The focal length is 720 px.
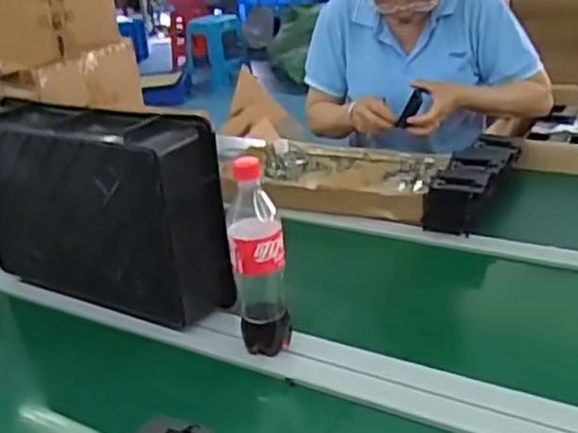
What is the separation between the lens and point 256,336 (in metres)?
0.885

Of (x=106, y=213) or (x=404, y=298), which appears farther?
(x=404, y=298)

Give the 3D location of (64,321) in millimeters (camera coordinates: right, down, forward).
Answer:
(-362, 170, 1162)

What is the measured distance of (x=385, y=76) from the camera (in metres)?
1.604

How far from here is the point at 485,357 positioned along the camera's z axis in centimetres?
155.6

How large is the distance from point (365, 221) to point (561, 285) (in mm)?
451

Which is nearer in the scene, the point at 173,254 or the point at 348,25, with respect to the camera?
the point at 173,254

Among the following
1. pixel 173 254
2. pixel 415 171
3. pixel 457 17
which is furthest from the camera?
pixel 457 17

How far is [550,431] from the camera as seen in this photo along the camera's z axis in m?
0.726

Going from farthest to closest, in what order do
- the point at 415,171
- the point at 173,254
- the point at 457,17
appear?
the point at 457,17, the point at 415,171, the point at 173,254

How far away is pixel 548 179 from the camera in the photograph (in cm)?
140.0

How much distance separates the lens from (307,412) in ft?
2.737

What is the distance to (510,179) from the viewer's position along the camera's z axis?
142.3 cm

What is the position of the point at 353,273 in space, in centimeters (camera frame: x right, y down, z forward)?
(14.8, 13.2, 166.4)

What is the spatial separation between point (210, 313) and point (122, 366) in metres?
0.223

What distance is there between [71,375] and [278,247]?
50.5cm

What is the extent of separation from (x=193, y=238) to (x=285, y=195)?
1.111 feet

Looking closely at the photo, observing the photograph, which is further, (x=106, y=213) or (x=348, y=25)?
(x=348, y=25)

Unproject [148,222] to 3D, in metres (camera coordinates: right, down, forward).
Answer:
(-0.174, 0.008, 0.895)

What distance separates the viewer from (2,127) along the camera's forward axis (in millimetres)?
1015

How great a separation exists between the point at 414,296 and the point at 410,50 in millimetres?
547

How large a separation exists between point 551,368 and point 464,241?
44.9cm

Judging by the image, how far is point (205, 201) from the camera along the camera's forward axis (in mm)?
939
